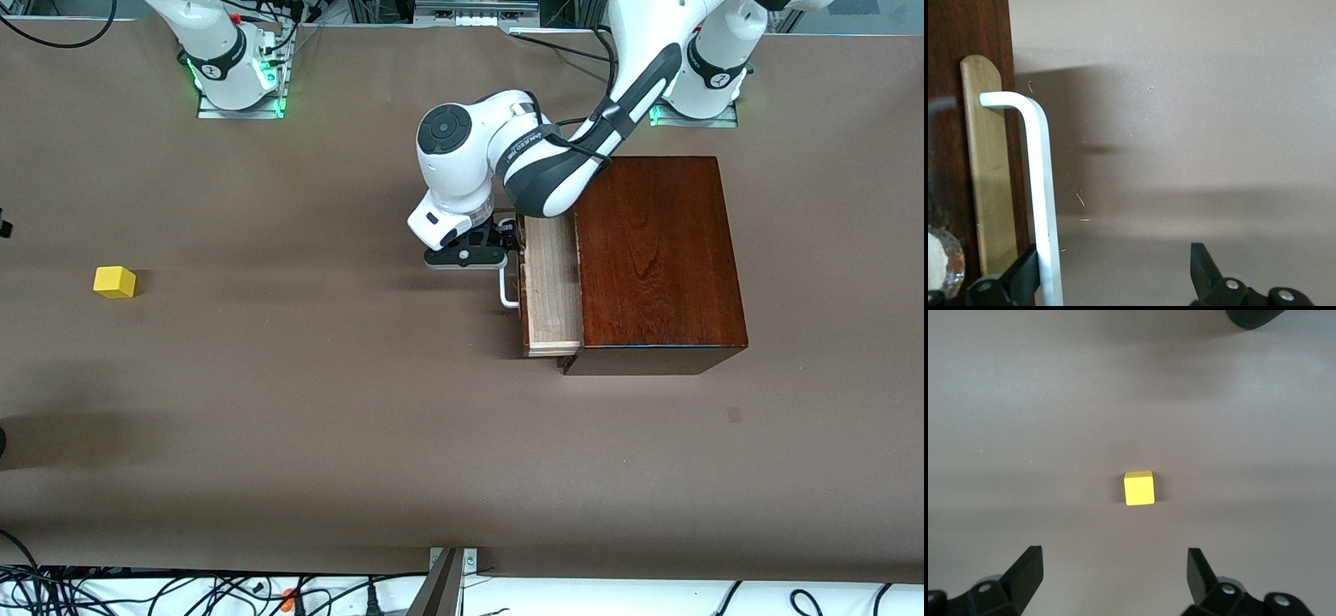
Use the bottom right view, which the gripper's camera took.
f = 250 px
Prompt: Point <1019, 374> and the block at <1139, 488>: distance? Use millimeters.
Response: 297

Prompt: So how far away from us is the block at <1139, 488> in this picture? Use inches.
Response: 16.8

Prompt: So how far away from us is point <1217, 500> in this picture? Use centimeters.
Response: 47.5

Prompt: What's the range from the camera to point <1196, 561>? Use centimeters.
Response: 12.8

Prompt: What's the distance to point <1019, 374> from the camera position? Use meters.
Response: 0.440

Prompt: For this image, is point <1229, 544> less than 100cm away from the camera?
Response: yes

